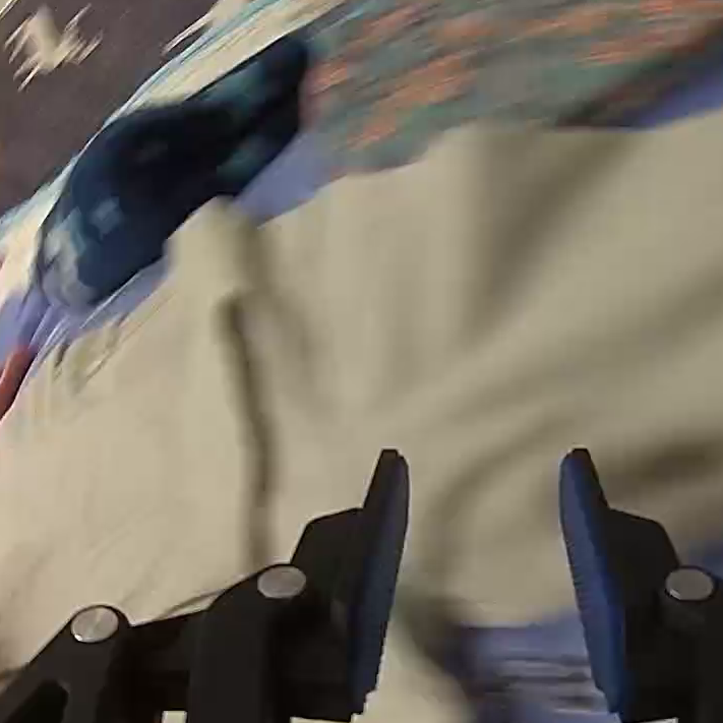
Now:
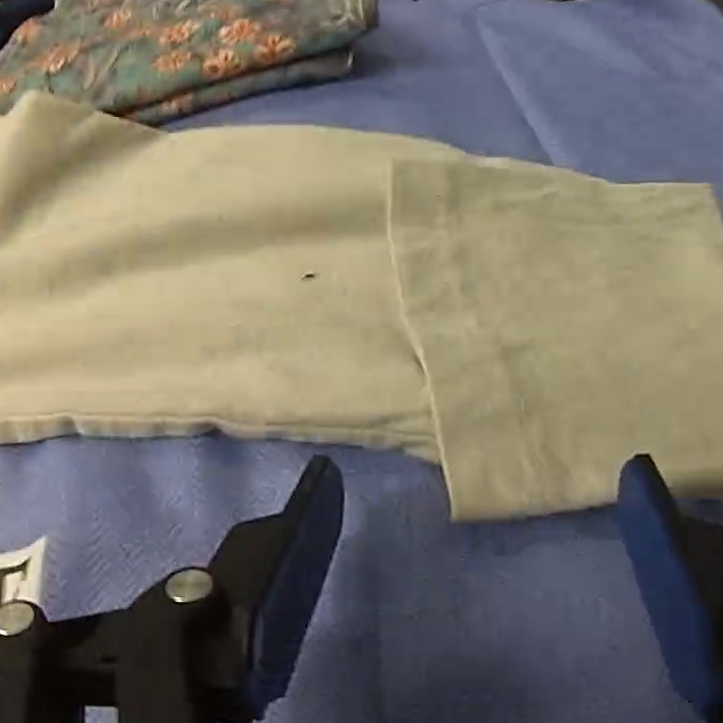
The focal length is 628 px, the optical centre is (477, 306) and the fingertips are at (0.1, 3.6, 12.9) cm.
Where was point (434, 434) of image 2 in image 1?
out of view
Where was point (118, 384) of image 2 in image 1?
out of view
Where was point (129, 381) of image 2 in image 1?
out of view
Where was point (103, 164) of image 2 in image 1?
[592, 187]
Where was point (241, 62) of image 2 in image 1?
[702, 34]
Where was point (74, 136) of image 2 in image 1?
[539, 163]
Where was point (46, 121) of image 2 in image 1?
[505, 153]
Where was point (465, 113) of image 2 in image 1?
out of view
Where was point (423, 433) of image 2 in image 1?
out of view
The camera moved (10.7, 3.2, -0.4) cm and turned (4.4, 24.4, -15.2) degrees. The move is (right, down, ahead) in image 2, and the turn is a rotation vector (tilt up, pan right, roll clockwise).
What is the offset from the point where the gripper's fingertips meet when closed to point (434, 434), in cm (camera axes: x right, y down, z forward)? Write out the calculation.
Same point in image 1: out of view, so can't triangulate
Depth ~ 14.1 cm
Right of the camera = (x - centre x) * depth / focal length = (434 - 477) * 14.1 / 628 = -1.0 cm
Down from the camera = (y - centre y) * depth / focal length = (434 - 306) * 14.1 / 628 = 2.9 cm
Offset = (right, down, depth) - fingertips = (-1.0, 2.9, 14.1) - (0.1, 3.6, 12.9) = (-1.1, -0.7, 1.2) cm
Between the fingers? maybe
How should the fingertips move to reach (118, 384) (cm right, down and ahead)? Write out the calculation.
Same point in image 1: out of view, so can't triangulate
Depth ~ 14.5 cm
Right of the camera ~ -9.5 cm
Down from the camera ~ 2.1 cm
Offset = (right, down, depth) - fingertips = (-9.5, 2.1, 14.5) - (0.1, 3.6, 12.9) = (-9.6, -1.5, 1.6) cm
Between the fingers? no
